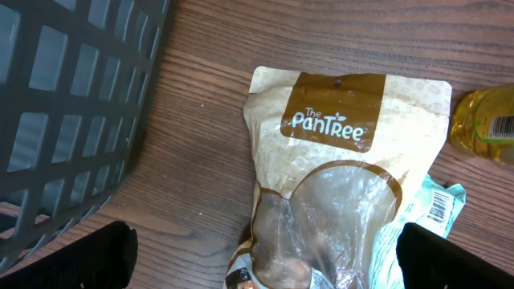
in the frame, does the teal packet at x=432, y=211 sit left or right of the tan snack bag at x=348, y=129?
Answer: right
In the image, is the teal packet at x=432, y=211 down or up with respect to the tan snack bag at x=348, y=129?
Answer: down
